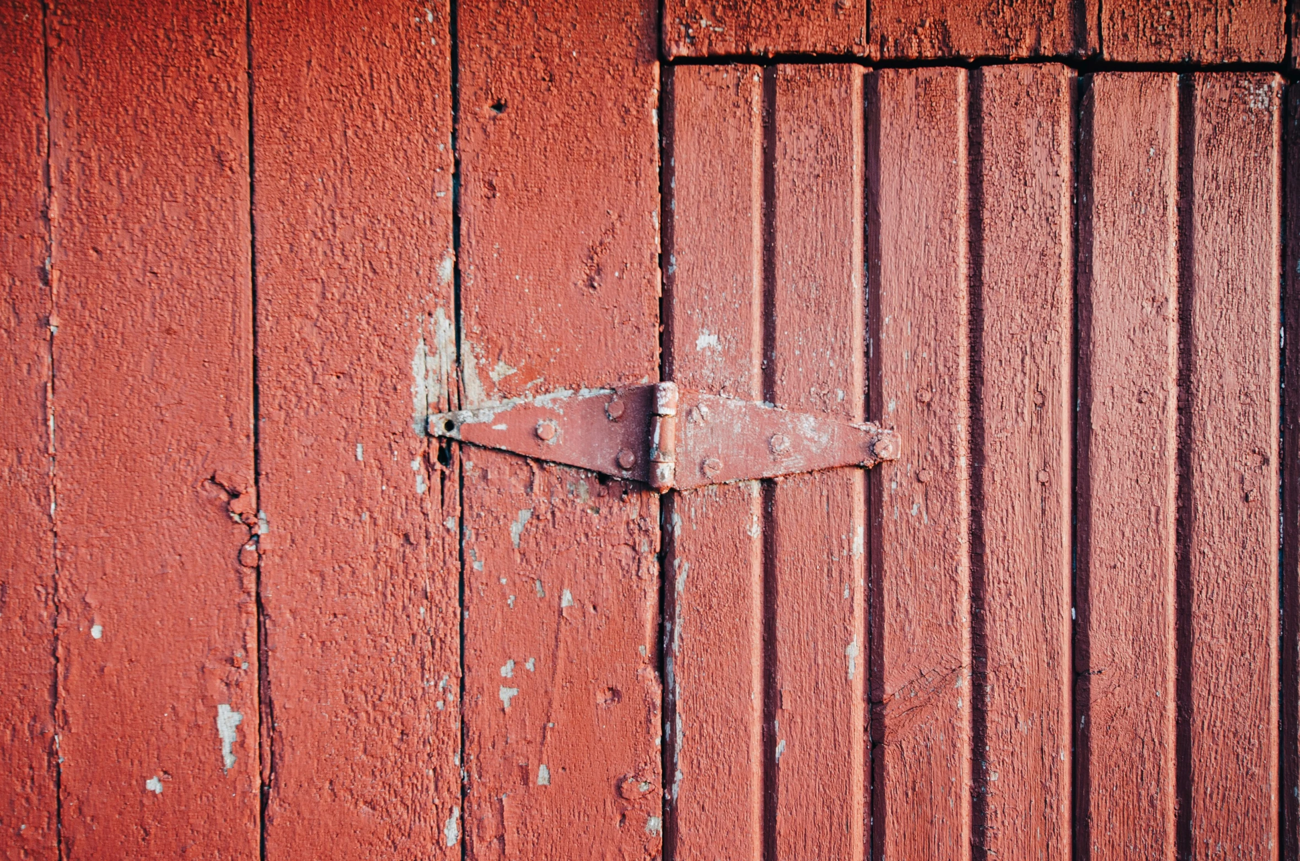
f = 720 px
Okay, and how long is the rusty hinge plate, in cm? Answer in JSON.
Answer:
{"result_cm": 27.0}
